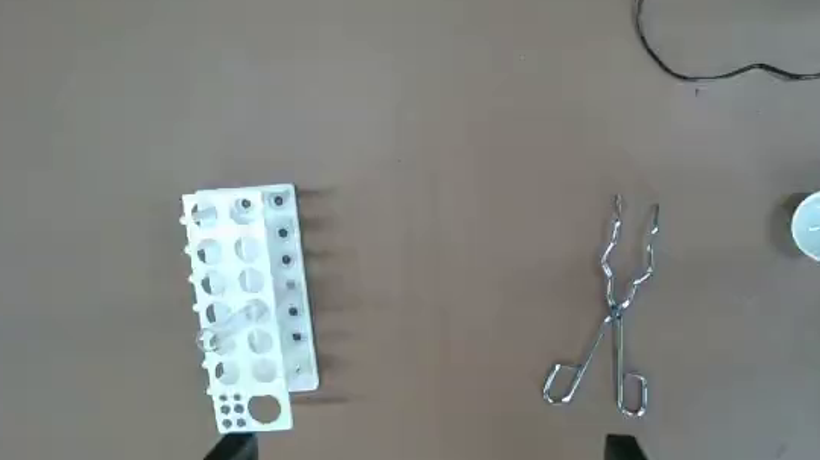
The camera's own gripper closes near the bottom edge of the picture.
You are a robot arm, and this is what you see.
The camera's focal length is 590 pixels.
I need the approach-axis distance from the fingertips to the test-tube rack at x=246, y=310. -> Around 36.0 cm.
Test item: indicate whether the test-tube rack is located left or right of the gripper. -> Left.
